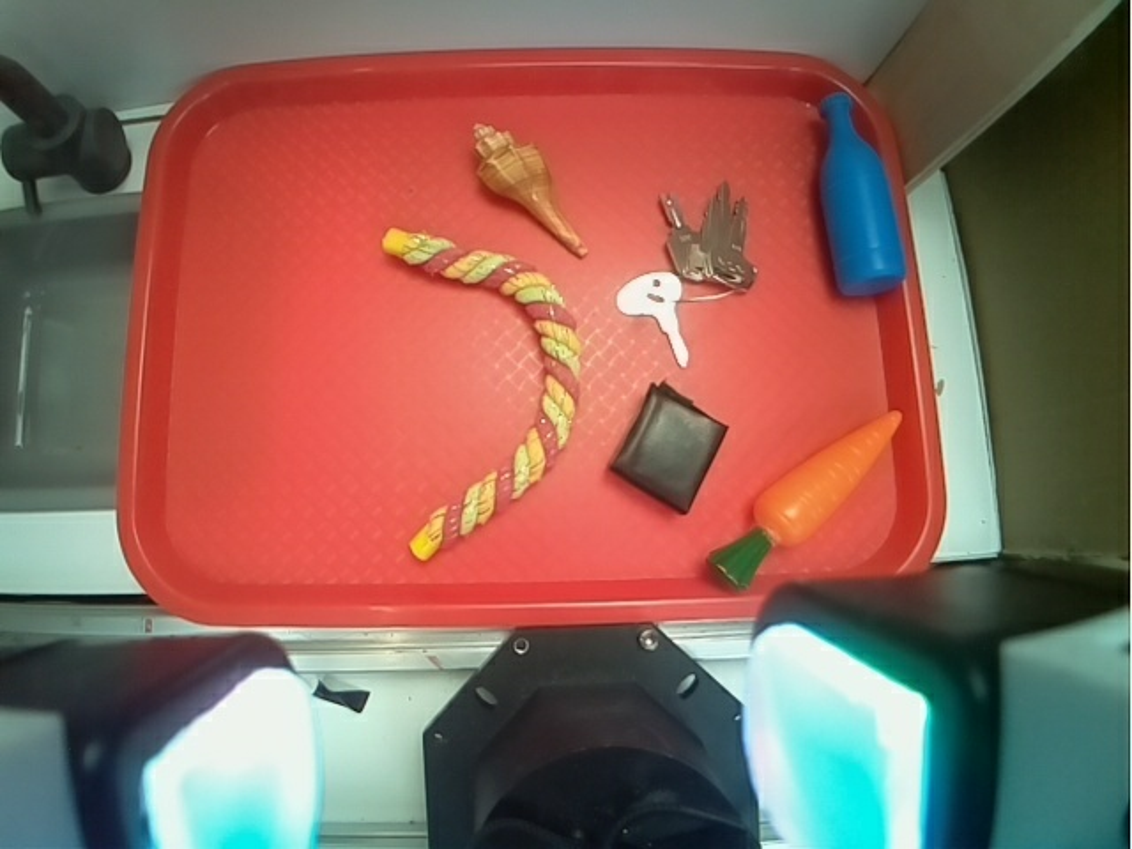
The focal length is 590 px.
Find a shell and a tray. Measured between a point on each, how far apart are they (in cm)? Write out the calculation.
Shell: at (526, 183), depth: about 29.3 cm
Tray: at (321, 460), depth: about 28.5 cm
Offset in the image plane: about 17.3 cm
Depth offset = 29.3 - 28.5 = 0.8 cm
Total distance = sqrt(offset in the image plane^2 + depth offset^2) = sqrt(17.3^2 + 0.8^2) = 17.3 cm
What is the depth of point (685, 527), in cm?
28.3
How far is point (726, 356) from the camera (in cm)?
29.6
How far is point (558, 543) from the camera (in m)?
0.28
